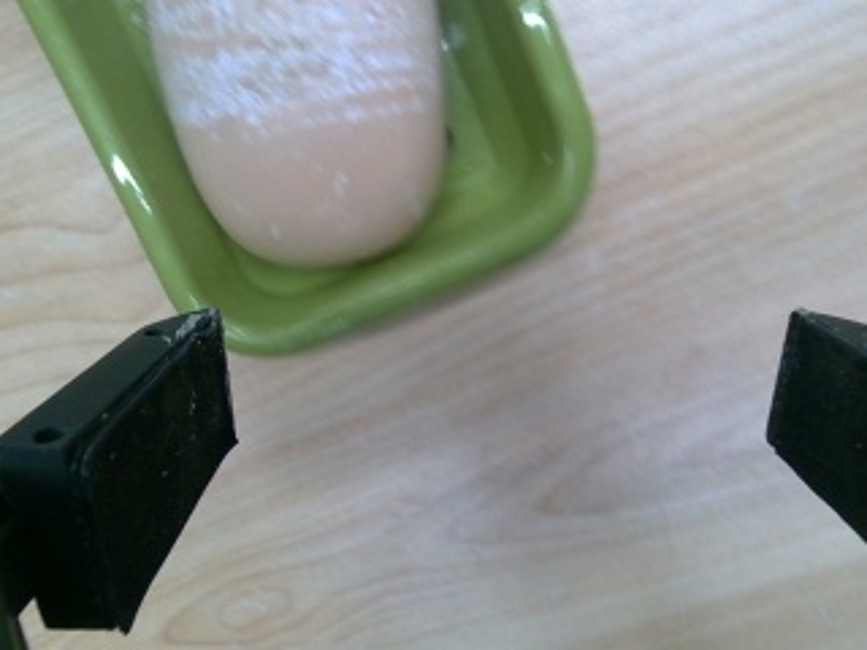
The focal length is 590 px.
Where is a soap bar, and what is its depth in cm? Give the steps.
Pixel: (302, 79)
Opposite edges: (177, 134), (442, 134)
Span in pixels = 442 - 177 = 265 px
True span ≈ 5.2 cm
Depth = focal length * true span / span in pixels = 590 * 5.2 / 265 = 11.6 cm
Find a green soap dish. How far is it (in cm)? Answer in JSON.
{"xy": [521, 166], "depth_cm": 13.7}
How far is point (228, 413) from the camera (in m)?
0.095
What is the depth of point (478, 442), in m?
0.164
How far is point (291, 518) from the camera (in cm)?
17.3
